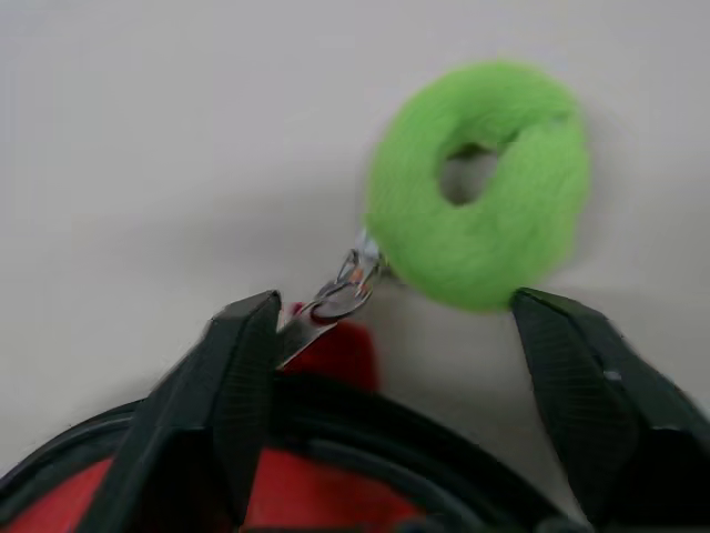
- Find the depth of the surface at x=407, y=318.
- ~109 millimetres
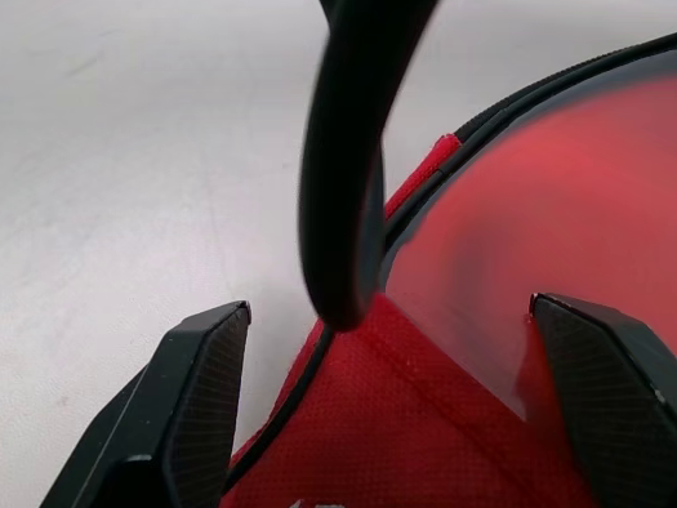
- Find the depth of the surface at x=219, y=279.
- ~143 millimetres
